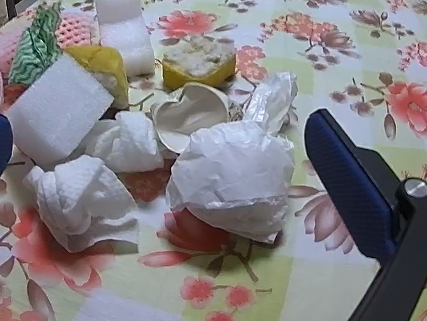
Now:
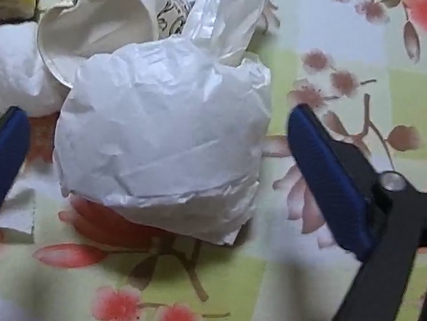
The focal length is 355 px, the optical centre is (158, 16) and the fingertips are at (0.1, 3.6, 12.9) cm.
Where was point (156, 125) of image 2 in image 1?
[238, 163]
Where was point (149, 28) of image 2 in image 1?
[225, 116]
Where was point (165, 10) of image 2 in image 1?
[231, 107]
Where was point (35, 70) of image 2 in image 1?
[150, 139]
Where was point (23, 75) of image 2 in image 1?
[146, 141]
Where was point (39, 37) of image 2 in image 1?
[154, 120]
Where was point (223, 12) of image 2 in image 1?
[268, 108]
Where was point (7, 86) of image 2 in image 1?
[133, 148]
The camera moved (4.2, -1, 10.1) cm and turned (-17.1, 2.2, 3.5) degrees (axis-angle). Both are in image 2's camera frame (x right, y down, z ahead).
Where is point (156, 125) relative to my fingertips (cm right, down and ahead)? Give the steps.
Match in image 1: (238, 163)
Lens distortion: too large to triangulate
Depth ≈ 10.2 cm
Right of the camera = (x - centre x) · depth / focal length = (156 - 158) · 10.2 / 355 = -0.1 cm
Down from the camera = (y - centre y) · depth / focal length = (125 - 16) · 10.2 / 355 = 3.1 cm
From the fingertips = (right, down, depth) - fingertips = (-0.1, 3.1, 10.2) - (0.1, 3.6, 12.9) = (-0.2, -0.5, -2.7) cm
Between the fingers? maybe
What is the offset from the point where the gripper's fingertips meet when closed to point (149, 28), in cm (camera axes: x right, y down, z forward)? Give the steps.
Match in image 1: (225, 116)
Lens distortion: too large to triangulate
Depth ≈ 14.1 cm
Right of the camera = (x - centre x) · depth / focal length = (149 - 158) · 14.1 / 355 = -0.4 cm
Down from the camera = (y - centre y) · depth / focal length = (28 - 16) · 14.1 / 355 = 0.5 cm
From the fingertips = (right, down, depth) - fingertips = (-0.4, 0.5, 14.1) - (0.1, 3.6, 12.9) = (-0.5, -3.1, 1.2) cm
Between the fingers? no
